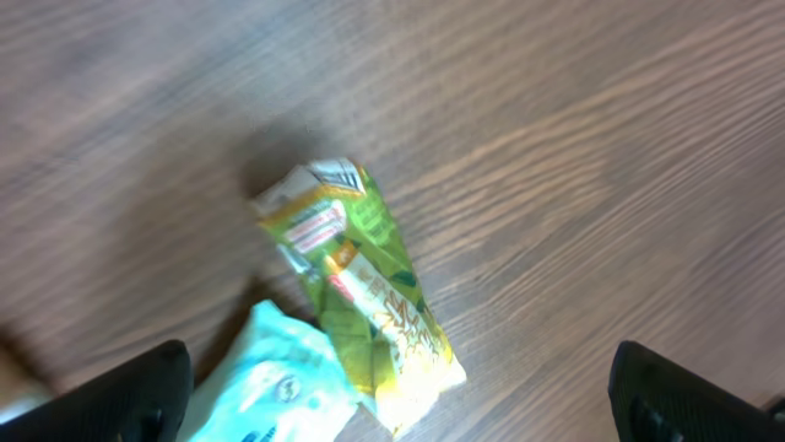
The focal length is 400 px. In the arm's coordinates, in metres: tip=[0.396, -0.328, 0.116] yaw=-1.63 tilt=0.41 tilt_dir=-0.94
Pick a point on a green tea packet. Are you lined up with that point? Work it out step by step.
Green tea packet: pixel (328, 221)
Going straight down, the gripper lands at: (336, 271)
Gap right in the image: about -0.002 m
Gap up in the image: about 0.019 m
Image right, in the arm's axes = (cos(yaw), sin(yaw)) = (cos(-1.63), sin(-1.63)) = (-0.059, -0.998)
Image up, in the arm's axes = (-sin(yaw), cos(yaw)) = (0.998, -0.059)
Move = gap right * image right + gap up * image up = -0.002 * (-0.059, -0.998) + 0.019 * (0.998, -0.059) = (0.019, 0.001) m
New position = tip + move = (0.396, -0.328) + (0.019, 0.001) = (0.415, -0.327) m
Length of the move = sqrt(0.019^2 + 0.001^2) = 0.019 m
Lined up (within 0.02 m)? 0.019 < 0.02, so yes
